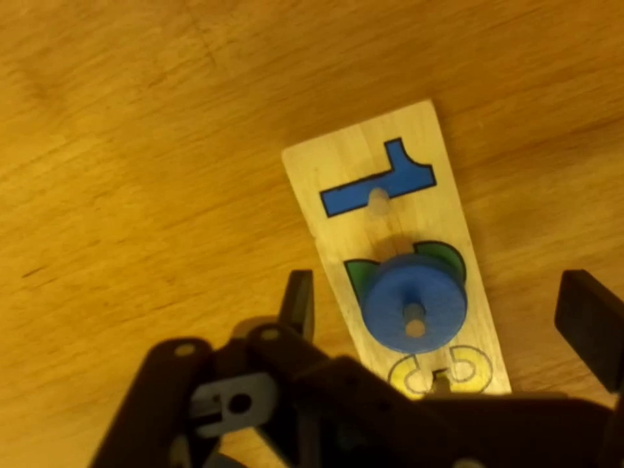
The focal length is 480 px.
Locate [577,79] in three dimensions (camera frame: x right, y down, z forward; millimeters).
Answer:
(88, -51, 151)

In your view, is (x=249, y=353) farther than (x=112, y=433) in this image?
Yes

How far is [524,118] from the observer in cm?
15.8

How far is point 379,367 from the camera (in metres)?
0.20

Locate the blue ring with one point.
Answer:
(393, 302)

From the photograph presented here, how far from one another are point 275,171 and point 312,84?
1.34 inches

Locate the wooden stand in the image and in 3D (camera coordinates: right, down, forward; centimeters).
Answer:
[350, 237], at (1.5, 0.1, 17.8)

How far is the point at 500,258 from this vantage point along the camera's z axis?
0.18 meters

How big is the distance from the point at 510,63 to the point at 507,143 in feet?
0.09

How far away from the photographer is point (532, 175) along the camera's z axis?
0.539 ft

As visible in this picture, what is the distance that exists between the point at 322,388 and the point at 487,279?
11.4 cm

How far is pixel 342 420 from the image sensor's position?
0.08m

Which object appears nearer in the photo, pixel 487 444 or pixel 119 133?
pixel 487 444

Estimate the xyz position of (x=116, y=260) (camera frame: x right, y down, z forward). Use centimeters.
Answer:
(-7.8, 1.1, 20.0)

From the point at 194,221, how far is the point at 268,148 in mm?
42

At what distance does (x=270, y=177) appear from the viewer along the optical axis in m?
0.18

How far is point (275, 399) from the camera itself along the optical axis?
115 mm

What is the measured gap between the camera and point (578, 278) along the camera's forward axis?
14.5 centimetres
